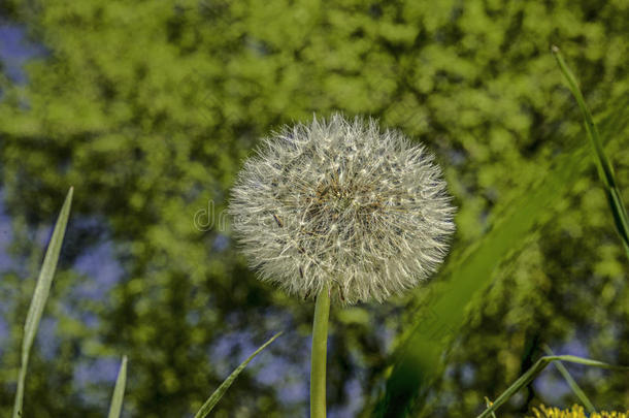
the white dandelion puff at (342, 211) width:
2.0 inches.
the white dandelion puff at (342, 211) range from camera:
7.4 inches.
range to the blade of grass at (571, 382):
7.1 inches.
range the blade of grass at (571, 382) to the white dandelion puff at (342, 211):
2.5 inches.
